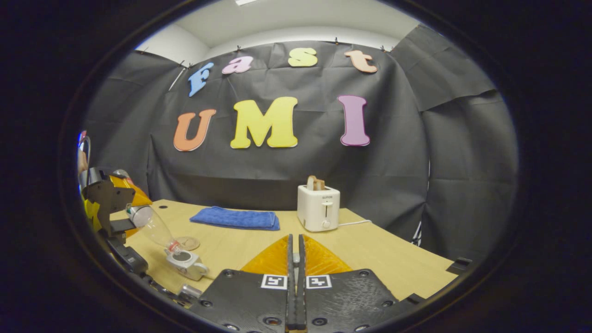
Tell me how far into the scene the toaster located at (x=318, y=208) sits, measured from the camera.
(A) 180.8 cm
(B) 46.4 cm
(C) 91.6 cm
B

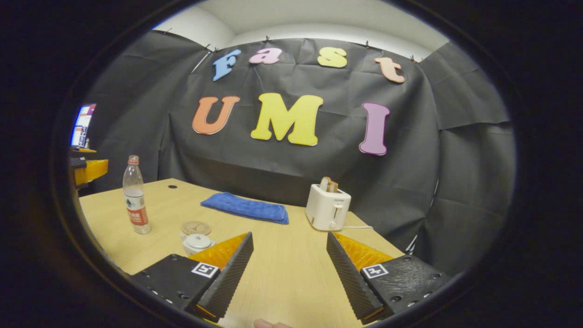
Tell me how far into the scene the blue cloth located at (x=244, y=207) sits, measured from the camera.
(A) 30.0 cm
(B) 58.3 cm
B

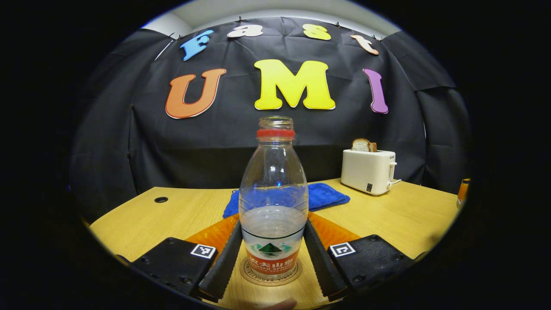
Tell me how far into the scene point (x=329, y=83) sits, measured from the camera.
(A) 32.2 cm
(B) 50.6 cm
B

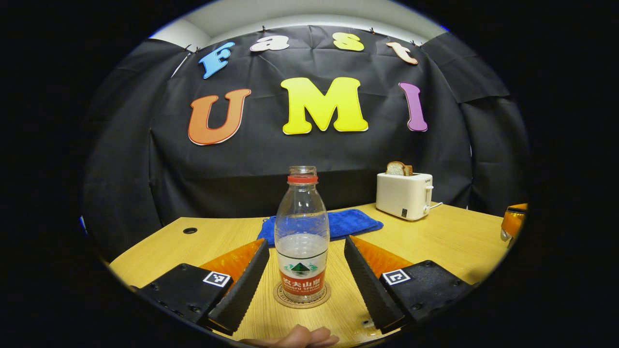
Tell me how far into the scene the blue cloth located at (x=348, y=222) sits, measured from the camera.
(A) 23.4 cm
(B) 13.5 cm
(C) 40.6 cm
C

